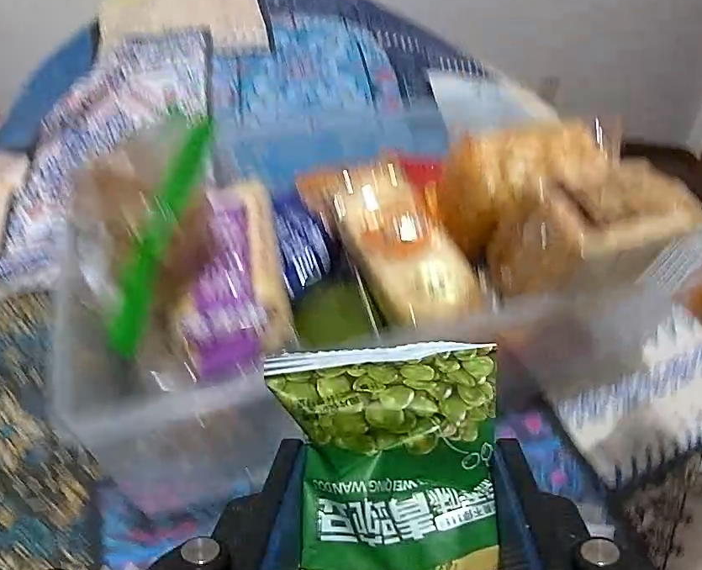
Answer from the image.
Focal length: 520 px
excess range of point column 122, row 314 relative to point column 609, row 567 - 9.5 centimeters
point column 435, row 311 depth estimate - 18.4 centimeters
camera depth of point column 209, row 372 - 16.5 centimeters
